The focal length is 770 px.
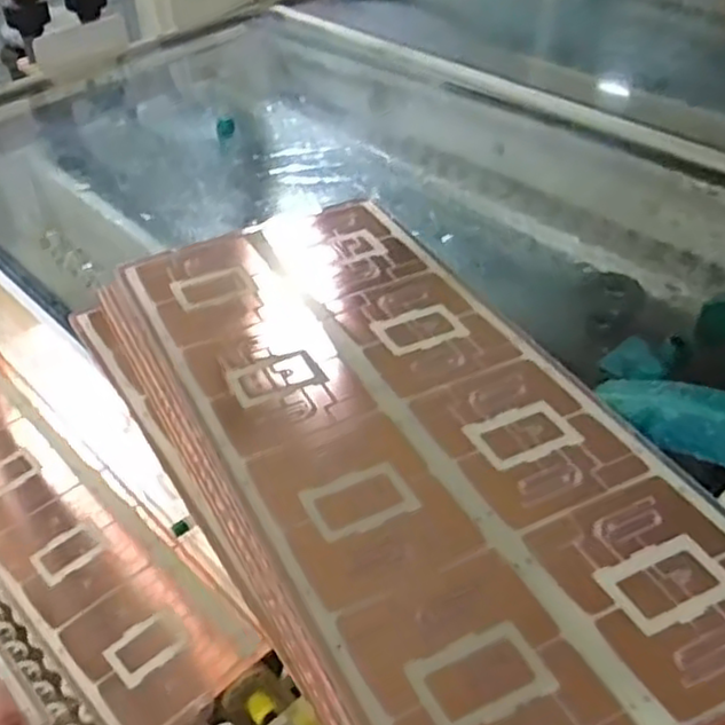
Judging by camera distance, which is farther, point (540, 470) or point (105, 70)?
point (105, 70)

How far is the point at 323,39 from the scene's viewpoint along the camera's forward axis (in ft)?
3.66

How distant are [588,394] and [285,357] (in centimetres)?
20.6

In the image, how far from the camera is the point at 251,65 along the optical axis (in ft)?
3.93

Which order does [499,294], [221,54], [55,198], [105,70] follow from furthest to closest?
[221,54], [105,70], [55,198], [499,294]

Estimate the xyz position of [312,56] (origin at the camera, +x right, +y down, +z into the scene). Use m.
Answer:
(-0.078, -0.444, 1.140)

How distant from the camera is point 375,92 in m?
1.08

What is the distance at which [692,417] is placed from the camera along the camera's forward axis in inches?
19.22

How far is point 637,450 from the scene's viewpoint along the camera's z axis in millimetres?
496

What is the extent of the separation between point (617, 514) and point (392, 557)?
13.3 cm

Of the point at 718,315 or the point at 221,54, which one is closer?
the point at 718,315

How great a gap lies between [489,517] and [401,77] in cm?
73.1

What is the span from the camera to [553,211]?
3.275ft

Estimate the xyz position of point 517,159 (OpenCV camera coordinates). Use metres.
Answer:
(0.186, -0.250, 0.994)

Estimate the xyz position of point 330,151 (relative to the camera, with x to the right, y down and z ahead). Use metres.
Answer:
(-0.040, -0.238, 0.886)

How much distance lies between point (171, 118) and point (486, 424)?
663 mm

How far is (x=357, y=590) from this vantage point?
1.354 ft

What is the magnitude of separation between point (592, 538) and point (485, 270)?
363 mm

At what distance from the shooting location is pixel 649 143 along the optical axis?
0.86 m

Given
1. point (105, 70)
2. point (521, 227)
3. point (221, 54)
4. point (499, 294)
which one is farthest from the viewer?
point (221, 54)

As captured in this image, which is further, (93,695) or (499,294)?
(499,294)

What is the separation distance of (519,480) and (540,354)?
0.390 feet

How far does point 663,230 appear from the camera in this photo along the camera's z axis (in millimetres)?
884
